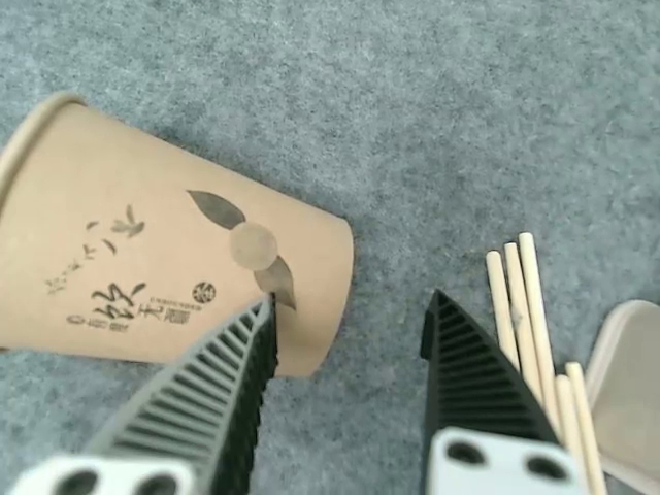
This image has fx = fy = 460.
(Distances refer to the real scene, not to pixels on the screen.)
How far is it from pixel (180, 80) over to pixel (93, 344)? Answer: They're about 4.7 inches apart.
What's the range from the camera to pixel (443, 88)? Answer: I'd say 8.4 inches.
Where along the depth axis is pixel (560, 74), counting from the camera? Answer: Maybe 8.9 inches.
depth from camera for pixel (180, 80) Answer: Maybe 7.7 inches.
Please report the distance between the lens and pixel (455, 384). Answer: Around 3.8 inches.
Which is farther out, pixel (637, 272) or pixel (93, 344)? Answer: Farther: pixel (637, 272)
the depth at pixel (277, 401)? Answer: Pixel (277, 401) sits about 6.9 inches away.
